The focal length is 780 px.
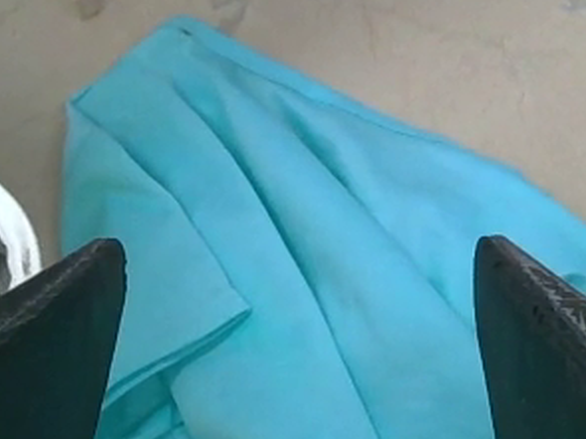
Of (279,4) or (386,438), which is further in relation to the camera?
(279,4)

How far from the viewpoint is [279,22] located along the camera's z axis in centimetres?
50.2

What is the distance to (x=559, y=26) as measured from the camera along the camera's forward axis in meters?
0.507

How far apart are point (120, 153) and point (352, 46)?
0.169 metres

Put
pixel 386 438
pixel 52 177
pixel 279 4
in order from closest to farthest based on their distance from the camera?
pixel 386 438
pixel 52 177
pixel 279 4

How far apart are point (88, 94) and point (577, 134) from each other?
30.5 centimetres

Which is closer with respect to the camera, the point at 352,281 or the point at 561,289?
the point at 561,289

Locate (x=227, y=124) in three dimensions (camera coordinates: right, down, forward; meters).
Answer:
(-0.038, -0.056, 0.449)

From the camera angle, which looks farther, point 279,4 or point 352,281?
point 279,4

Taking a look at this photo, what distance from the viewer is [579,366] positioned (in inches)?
3.46

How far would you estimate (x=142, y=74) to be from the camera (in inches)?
18.32

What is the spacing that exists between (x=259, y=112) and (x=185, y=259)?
3.93 inches

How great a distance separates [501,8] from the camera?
511mm

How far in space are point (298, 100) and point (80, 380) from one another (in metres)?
0.358

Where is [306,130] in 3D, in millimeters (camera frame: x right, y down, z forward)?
(8, -53, 456)

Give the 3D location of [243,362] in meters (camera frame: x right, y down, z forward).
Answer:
(-0.024, 0.068, 0.390)

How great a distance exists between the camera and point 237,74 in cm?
47.2

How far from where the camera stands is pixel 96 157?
1.413ft

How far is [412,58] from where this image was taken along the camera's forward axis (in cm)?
49.6

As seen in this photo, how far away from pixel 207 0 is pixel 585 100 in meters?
0.258

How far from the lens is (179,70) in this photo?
18.39 inches

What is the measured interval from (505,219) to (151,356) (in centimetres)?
18.9

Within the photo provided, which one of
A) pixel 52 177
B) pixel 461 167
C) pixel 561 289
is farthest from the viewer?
pixel 52 177
